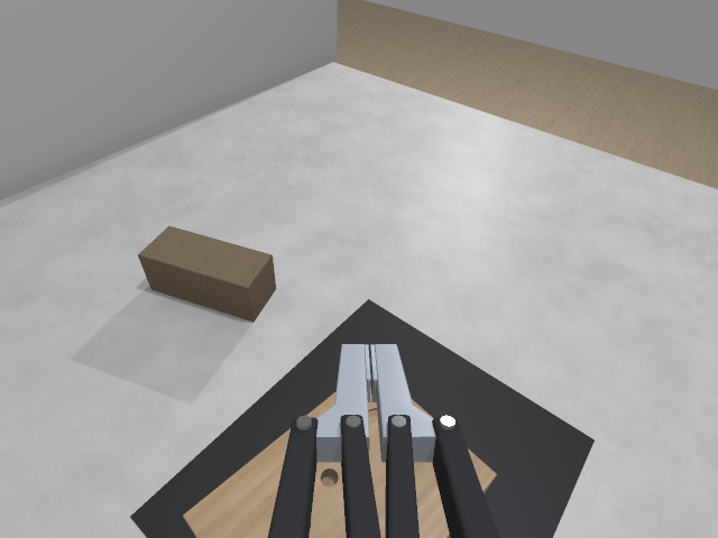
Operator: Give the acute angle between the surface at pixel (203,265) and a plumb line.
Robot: 90 deg
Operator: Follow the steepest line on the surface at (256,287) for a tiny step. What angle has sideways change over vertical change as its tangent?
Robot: 1 deg
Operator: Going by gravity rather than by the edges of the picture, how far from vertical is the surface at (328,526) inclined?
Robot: 90 deg
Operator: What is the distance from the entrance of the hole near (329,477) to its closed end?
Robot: 0.5 inches
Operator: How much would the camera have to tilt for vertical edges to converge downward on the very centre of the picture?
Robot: 46 deg
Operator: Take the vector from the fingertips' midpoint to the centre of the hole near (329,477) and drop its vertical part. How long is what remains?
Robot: 1.0 inches
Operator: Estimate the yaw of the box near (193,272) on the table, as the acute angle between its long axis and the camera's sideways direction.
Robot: 19 deg
